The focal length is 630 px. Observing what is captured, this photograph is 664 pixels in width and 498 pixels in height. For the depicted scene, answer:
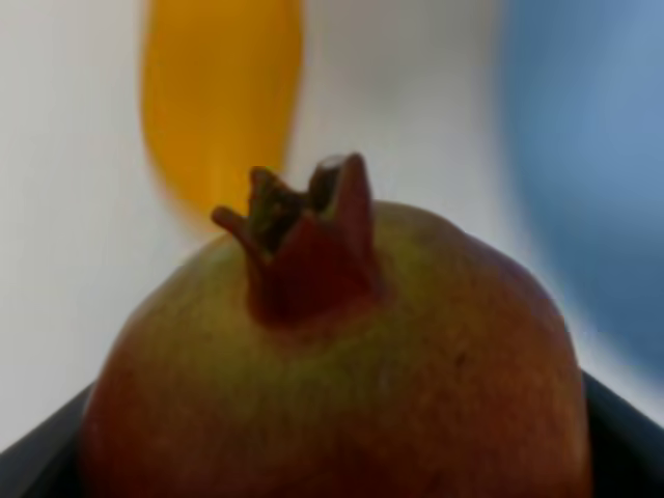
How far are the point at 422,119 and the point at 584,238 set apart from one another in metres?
0.08

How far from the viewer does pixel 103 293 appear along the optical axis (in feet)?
0.95

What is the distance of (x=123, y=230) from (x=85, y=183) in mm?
26

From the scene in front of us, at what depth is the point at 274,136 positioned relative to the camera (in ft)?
0.85

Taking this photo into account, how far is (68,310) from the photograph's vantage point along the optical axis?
291 mm

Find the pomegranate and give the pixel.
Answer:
(332, 353)

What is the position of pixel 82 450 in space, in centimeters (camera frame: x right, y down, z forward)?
(-3.4, 2.7, 8.6)

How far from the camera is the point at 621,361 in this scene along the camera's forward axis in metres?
0.26

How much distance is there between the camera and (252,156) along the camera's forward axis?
0.26 m

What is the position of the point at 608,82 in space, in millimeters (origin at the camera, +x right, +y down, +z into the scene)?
(107, -66, 250)

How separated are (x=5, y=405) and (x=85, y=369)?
4.2 cm

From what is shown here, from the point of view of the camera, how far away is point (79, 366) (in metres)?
0.29

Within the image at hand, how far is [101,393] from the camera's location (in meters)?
0.09

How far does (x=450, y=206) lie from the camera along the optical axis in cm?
26.7

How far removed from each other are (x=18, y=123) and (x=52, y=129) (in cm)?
1.6

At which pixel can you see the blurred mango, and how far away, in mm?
(222, 93), 251 mm
